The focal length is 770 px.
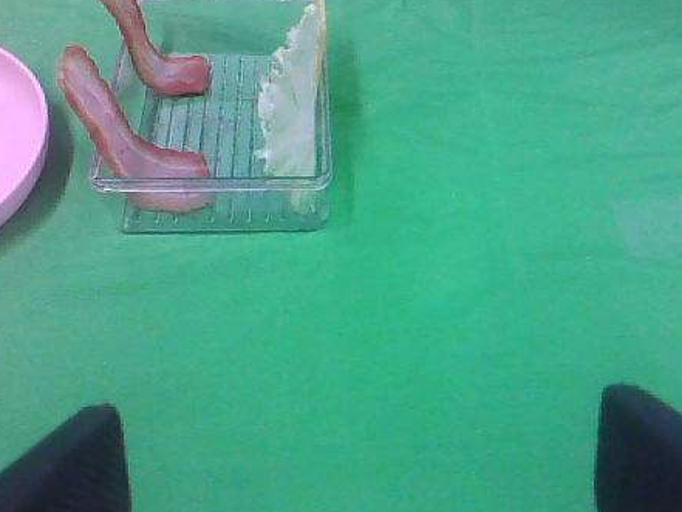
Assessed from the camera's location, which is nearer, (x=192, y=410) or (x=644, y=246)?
(x=192, y=410)

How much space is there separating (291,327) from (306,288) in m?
0.028

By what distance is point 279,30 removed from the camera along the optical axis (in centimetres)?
56.8

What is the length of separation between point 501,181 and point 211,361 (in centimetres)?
21.8

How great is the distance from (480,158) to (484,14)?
0.535 feet

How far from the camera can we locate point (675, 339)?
423 millimetres

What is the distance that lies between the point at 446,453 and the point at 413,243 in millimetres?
132

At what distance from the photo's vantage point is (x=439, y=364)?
1.339 feet

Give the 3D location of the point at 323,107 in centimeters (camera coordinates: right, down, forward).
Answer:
(-1.1, -9.4, 48.9)

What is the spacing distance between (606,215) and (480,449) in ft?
0.600

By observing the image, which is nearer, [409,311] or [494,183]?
[409,311]

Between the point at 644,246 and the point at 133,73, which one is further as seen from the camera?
the point at 133,73

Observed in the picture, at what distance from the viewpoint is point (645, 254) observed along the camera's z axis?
1.508 feet

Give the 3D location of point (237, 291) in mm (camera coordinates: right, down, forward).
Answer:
(-58, 20, 434)

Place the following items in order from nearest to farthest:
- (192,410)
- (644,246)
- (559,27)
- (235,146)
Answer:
(192,410)
(644,246)
(235,146)
(559,27)

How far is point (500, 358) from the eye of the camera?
1.351 feet

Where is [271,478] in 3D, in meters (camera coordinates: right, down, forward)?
(-0.033, 0.105, 0.367)

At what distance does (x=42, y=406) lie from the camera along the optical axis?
1.271 feet

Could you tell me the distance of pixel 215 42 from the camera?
0.571 m

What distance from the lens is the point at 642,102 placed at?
1.793 ft

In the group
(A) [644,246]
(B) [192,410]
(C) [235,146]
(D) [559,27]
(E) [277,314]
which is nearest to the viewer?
(B) [192,410]

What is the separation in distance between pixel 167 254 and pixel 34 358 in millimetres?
91

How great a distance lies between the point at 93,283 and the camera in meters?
0.434
